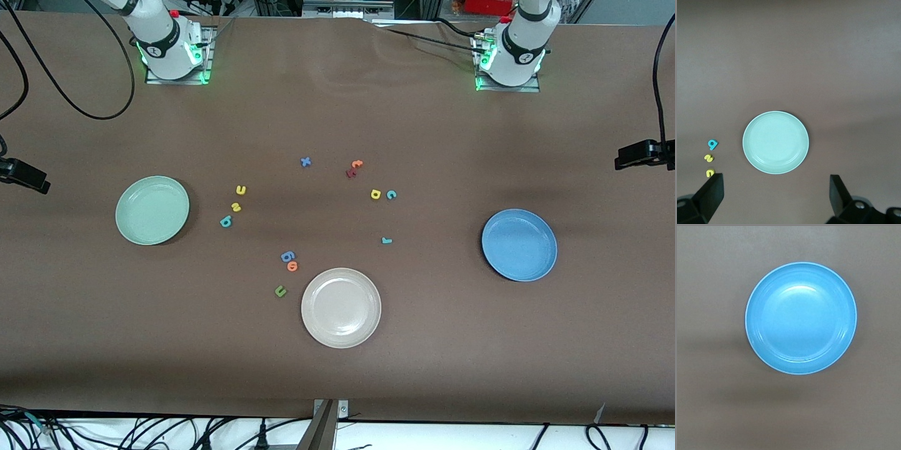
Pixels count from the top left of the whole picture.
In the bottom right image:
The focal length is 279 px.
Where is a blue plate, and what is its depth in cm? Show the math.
Position in the image: (802, 317)
Opposite edges: (744, 318), (857, 318)
Size in the image = 857 - 744 = 113 px
Physical size ≈ 19.8 cm
Distance from the camera = focal length * physical size / size in the image = 279 * 19.8 / 113 = 48.9 cm
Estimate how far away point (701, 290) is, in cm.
49.4
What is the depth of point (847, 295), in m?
0.478
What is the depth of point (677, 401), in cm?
56.6
